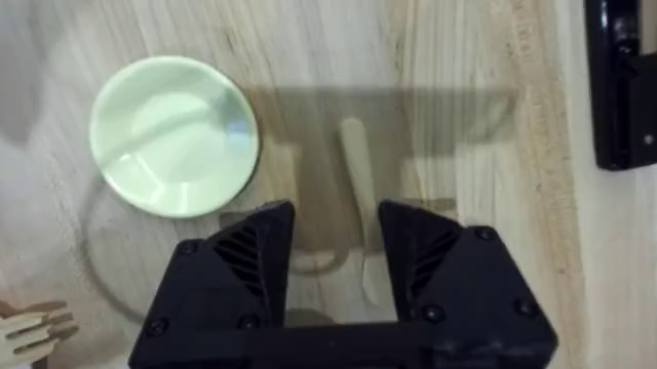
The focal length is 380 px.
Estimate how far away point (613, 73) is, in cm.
20.0
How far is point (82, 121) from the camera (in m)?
0.189
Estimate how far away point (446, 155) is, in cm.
21.0
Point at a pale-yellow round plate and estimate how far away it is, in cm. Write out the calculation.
Pixel: (172, 135)
Endpoints: (88, 137), (259, 137)
Apparent size = 259 - 88 = 171 px
True size ≈ 8.1 cm
Distance from the camera = focal length × true size / apparent size = 380 × 8.1 / 171 = 18.0 cm
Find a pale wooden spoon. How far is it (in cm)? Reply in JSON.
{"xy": [357, 179], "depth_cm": 20.7}
